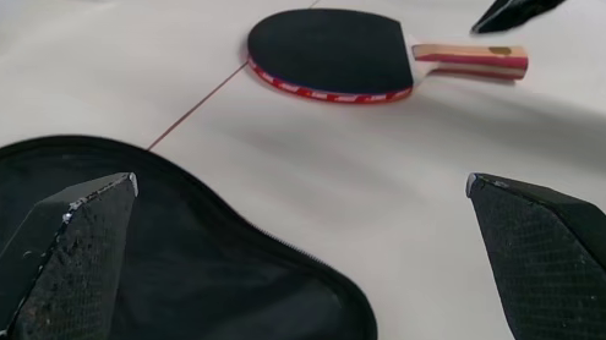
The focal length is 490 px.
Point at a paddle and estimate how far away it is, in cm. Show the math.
Location: (331, 53)
Opposite edges: (247, 48), (525, 70)
Apparent size = √((525 − 247)² + (70 − 48)²) = 279 px
True size ≈ 24.1 cm
Distance = focal length × true size / apparent size = 490 × 24.1 / 279 = 42.3 cm
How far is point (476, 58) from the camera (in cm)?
41.5
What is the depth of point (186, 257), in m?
0.261
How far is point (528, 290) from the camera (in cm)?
8.0
